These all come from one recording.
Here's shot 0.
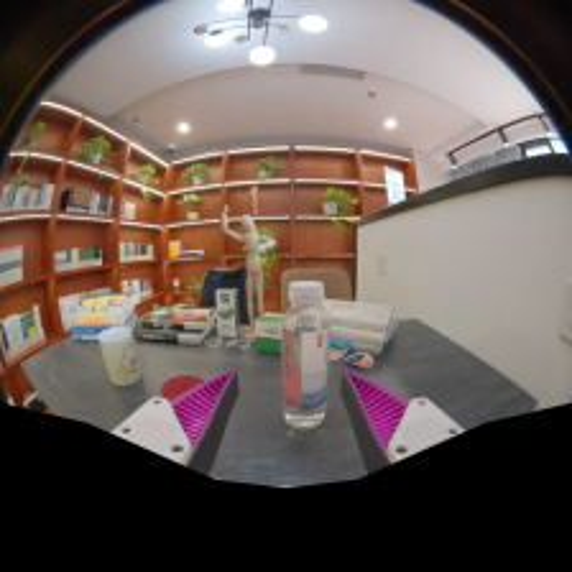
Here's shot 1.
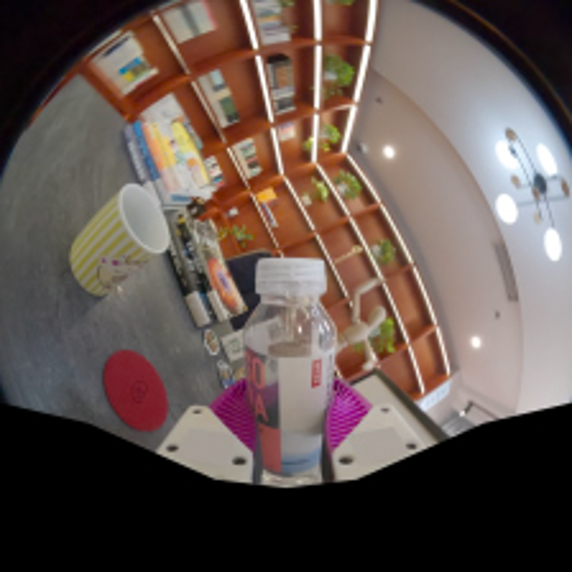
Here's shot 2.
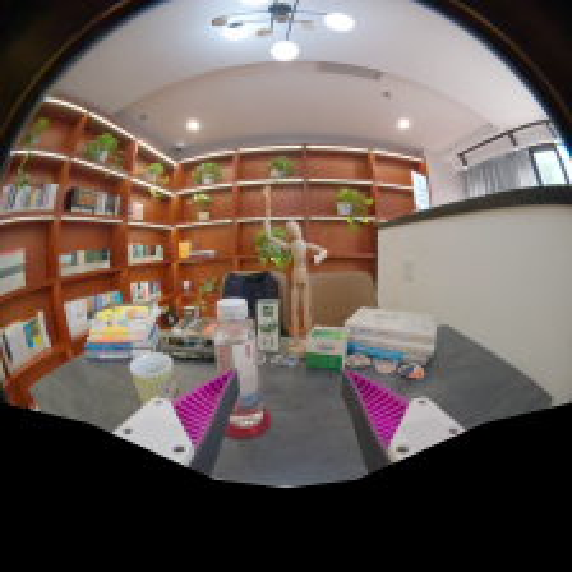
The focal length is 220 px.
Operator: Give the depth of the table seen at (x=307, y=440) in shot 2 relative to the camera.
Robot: 0.26 m or so.
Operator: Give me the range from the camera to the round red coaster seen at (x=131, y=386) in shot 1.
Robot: 0.16 m from the camera.
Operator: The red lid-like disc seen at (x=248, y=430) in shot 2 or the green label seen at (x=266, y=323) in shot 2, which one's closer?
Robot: Pretty sure it's the red lid-like disc.
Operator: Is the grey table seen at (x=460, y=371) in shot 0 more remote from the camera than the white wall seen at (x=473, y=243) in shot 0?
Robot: No.
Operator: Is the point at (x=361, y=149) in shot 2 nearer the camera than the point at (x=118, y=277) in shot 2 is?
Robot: No.
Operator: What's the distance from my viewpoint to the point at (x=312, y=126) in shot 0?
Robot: 2.05 m.
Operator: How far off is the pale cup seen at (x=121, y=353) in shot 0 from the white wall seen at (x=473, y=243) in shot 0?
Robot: Roughly 0.79 m.
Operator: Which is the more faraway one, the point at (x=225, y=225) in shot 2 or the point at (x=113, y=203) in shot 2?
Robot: The point at (x=225, y=225) in shot 2 is the more distant one.
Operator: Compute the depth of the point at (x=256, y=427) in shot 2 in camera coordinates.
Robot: Approximately 0.28 m.
